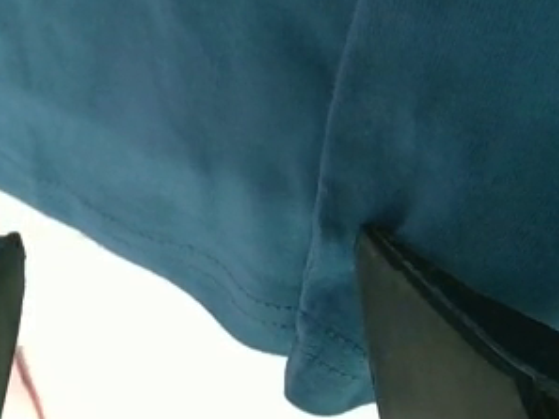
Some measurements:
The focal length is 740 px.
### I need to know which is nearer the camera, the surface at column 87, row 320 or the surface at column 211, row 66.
surface at column 211, row 66

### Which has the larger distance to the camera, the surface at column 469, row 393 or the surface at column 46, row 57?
surface at column 46, row 57

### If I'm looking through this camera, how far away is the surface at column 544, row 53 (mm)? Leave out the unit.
101

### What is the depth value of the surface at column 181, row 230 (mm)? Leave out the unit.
172

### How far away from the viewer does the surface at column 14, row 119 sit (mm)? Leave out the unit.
174

